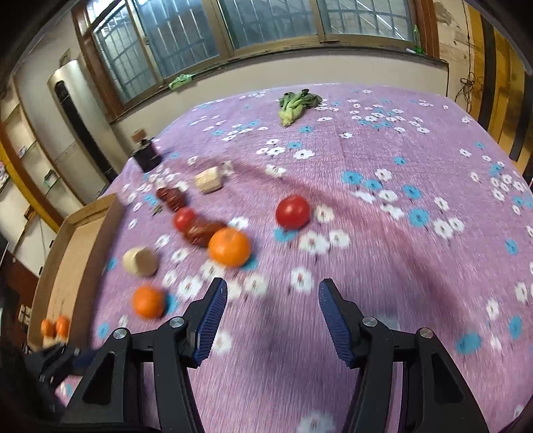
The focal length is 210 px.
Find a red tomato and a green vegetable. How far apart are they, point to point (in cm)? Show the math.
Red tomato: pixel (293, 211), depth ≈ 17.6 cm
Green vegetable: pixel (293, 104), depth ≈ 34.4 cm
Difference in the image plane ≈ 22.8 cm
Depth difference = 34.4 − 17.6 = 16.8 cm
Straight-line distance = √(difference in the image plane² + depth difference²) = √(22.8² + 16.8²) = 28.3 cm
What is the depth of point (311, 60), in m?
0.85
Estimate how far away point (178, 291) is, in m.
0.18
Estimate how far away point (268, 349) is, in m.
0.13
